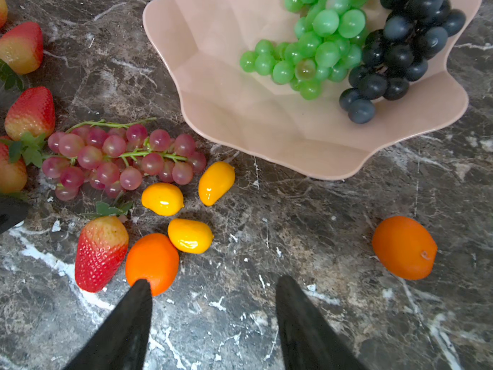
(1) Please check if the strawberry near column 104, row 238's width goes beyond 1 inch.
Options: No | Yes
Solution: Yes
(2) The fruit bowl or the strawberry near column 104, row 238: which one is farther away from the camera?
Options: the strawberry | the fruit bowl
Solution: the fruit bowl
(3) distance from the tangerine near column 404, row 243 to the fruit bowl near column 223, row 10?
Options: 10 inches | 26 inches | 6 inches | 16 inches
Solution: 10 inches
